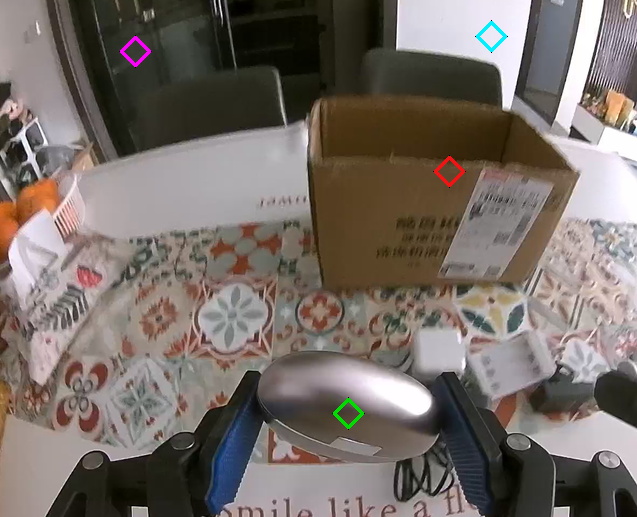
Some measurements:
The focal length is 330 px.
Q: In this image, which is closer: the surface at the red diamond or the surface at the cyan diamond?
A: The surface at the red diamond.
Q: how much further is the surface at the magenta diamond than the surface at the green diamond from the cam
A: 113.2 cm more distance.
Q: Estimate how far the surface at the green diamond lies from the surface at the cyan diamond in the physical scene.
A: Estimated: 162.0 cm.
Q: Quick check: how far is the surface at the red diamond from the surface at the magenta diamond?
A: About 172.9 cm, straight-line.
